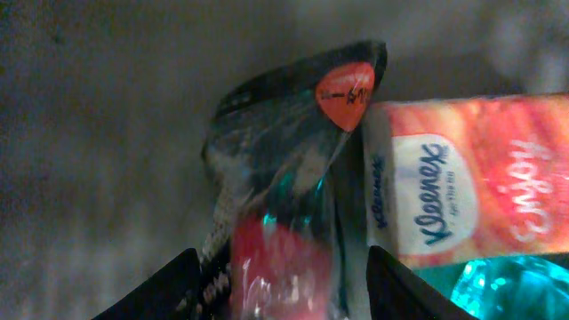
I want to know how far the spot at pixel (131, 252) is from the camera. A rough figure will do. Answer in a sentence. The image puts the spot at pixel (131, 252) at a depth of 10 centimeters.
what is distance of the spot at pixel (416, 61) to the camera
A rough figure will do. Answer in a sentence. Relative to the camera, the spot at pixel (416, 61) sits at a depth of 11 centimeters.
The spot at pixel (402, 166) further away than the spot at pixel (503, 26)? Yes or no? No
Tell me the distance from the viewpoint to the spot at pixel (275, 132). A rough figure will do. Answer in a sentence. The estimated depth of the spot at pixel (275, 132) from the camera is 8 centimeters.
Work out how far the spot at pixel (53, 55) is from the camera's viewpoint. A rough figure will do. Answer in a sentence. Measured from the camera, the spot at pixel (53, 55) is 9 centimeters away.
